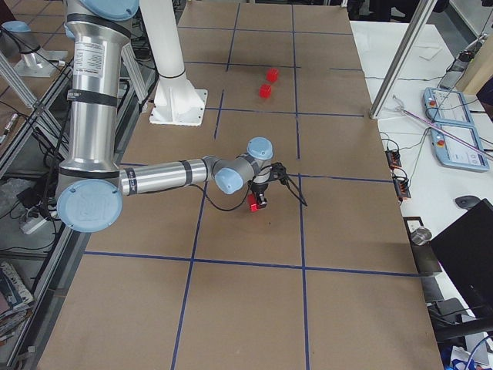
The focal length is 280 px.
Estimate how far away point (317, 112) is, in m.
1.47
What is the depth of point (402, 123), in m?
1.57
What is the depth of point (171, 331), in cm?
89.3
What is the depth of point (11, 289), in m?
1.55
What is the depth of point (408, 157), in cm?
143.0
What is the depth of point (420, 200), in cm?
129.5
